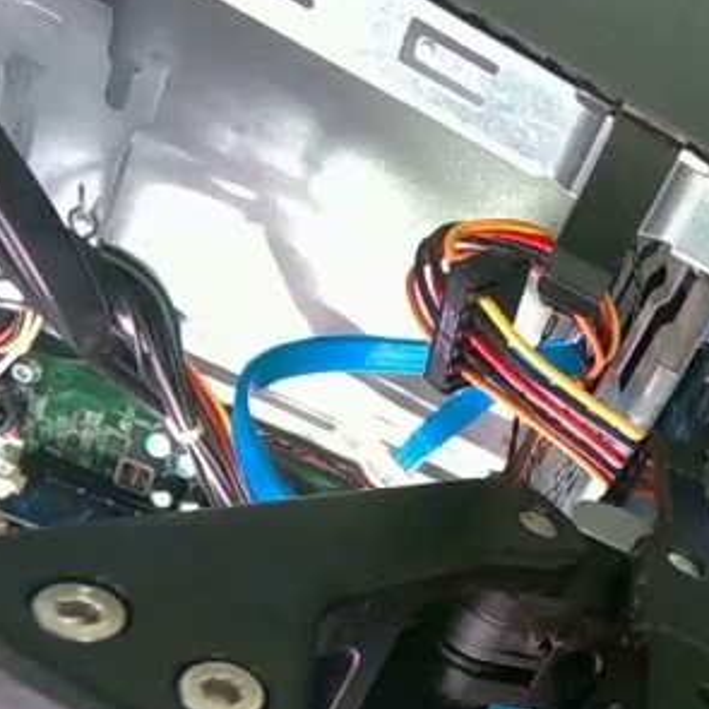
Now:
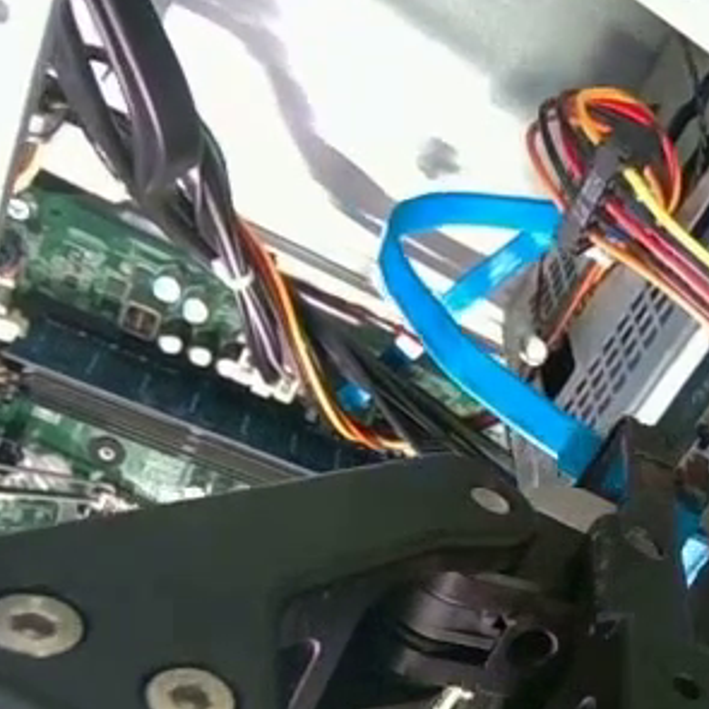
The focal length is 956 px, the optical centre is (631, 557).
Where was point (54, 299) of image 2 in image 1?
[58, 457]
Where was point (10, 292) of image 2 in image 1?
[19, 450]
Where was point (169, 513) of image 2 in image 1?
on the gripper
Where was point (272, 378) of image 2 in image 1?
hidden
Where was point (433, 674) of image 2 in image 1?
on the gripper
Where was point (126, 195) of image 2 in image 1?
hidden
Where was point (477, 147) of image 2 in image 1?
hidden
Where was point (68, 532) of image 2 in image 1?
on the gripper
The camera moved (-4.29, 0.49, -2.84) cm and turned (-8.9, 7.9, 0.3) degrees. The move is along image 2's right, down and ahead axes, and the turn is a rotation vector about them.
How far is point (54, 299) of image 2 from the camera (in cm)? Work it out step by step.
Same point in image 1: (58, 457)
Lens distortion: too large to triangulate
Depth ≈ 29.4 cm
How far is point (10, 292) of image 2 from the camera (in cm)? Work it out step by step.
Same point in image 1: (19, 450)
Lens distortion: too large to triangulate
Depth ≈ 28.9 cm
